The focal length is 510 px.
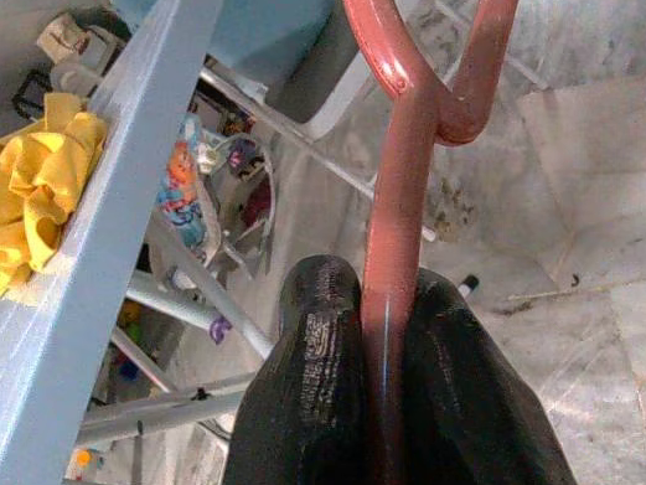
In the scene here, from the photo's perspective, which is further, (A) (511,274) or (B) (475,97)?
(A) (511,274)

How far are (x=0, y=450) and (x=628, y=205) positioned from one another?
0.915 meters

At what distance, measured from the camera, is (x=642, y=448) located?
70.0 cm

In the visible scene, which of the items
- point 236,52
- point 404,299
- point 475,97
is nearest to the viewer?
point 404,299

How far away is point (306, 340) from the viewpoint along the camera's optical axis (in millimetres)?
67

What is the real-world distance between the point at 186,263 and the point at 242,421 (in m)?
0.645

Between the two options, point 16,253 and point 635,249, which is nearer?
point 16,253

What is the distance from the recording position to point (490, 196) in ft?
3.591

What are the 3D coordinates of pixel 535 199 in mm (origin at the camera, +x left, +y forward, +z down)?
(-422, 996, -86)

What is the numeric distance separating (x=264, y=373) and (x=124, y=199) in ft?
1.286

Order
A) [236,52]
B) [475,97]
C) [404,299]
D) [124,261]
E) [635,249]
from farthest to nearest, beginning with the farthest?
[236,52] > [635,249] > [124,261] > [475,97] > [404,299]

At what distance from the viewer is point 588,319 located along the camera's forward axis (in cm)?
82.5

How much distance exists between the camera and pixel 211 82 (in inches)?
40.65

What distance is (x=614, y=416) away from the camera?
74.2 centimetres

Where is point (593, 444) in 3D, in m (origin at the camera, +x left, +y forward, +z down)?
(-0.416, 0.749, 0.311)

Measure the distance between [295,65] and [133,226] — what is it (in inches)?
29.36

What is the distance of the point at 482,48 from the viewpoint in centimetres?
10.1

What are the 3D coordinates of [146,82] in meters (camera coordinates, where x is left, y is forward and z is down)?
(0.161, 0.470, -0.146)

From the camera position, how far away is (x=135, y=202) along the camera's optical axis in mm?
427

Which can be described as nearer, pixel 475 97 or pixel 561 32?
pixel 475 97

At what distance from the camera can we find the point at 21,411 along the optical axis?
1.122 feet

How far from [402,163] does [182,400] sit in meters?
0.700

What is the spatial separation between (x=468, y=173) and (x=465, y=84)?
113.2 cm
